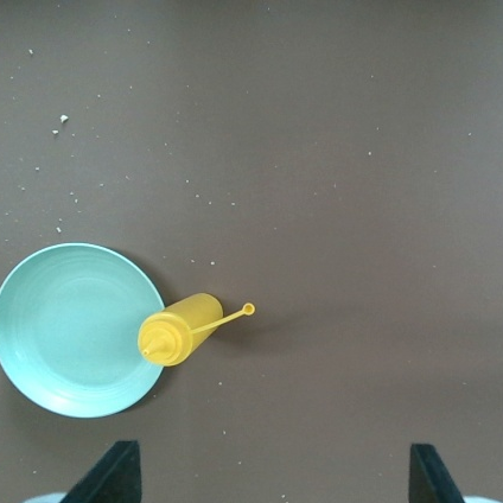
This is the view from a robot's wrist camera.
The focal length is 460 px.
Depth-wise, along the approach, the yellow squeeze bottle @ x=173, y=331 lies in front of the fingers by 8.7 inches.
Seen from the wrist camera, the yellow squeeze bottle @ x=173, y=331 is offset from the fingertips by 4.0 inches to the left.
